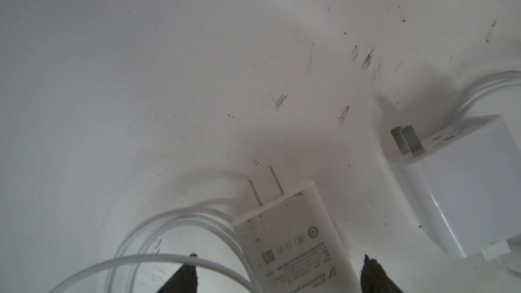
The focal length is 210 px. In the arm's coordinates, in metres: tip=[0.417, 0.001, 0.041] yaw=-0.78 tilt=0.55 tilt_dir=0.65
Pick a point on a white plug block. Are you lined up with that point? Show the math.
White plug block: at (288, 237)
Where the gripper would land: (274, 266)
Error right in the image ≈ 0.006 m
Error up in the image ≈ 0.013 m
Image right, in the arm's axes = (cos(yaw), sin(yaw)) = (cos(-0.78), sin(-0.78)) = (0.711, -0.703)
Image up, in the arm's axes = (-sin(yaw), cos(yaw)) = (0.703, 0.711)
Move = error right * image right + error up * image up = 0.006 * (0.711, -0.703) + 0.013 * (0.703, 0.711) = (0.013, 0.005) m
New position = tip + move = (0.417, 0.001) + (0.013, 0.005) = (0.430, 0.006) m
Length of the move = sqrt(0.013^2 + 0.005^2) = 0.014 m
Lined up (within 0.02 m)? 0.014 < 0.02, so yes
